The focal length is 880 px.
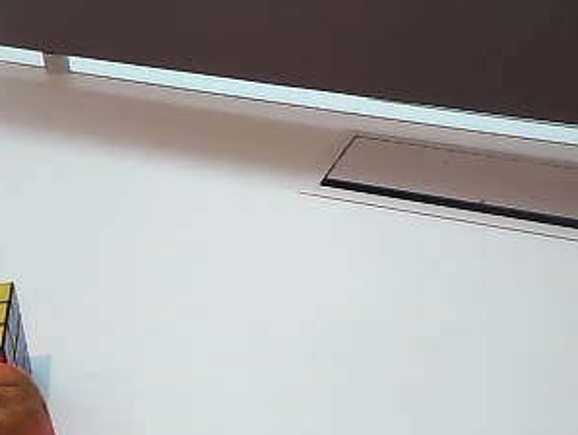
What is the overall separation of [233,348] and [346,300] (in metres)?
0.081

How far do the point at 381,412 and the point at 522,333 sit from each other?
0.357 ft

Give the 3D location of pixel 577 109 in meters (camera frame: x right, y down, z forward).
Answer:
(0.228, -0.085, 0.694)

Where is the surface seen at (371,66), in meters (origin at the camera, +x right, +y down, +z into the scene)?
(0.069, -0.126, 0.739)

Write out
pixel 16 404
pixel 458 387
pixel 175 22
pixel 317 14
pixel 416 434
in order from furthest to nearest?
pixel 175 22, pixel 317 14, pixel 458 387, pixel 416 434, pixel 16 404

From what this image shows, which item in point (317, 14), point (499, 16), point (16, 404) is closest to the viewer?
point (16, 404)

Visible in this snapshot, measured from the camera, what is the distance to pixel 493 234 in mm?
601

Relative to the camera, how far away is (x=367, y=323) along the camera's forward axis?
0.517 m

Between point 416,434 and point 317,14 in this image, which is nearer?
point 416,434

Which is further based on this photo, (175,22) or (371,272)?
(175,22)

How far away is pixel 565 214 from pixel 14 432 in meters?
0.410

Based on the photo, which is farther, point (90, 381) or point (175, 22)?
point (175, 22)

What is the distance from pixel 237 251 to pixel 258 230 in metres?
0.031

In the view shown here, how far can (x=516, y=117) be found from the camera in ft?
2.347

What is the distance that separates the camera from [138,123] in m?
0.763

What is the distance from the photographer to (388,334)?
507 mm

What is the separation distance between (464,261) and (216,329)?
171 mm

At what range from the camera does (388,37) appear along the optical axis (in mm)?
720

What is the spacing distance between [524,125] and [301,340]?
1.129ft

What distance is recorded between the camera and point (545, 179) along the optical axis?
2.180 ft

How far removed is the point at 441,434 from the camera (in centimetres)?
43.8

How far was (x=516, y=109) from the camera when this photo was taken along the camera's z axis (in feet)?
2.336

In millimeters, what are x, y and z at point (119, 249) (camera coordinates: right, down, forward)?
(-113, 21, 591)
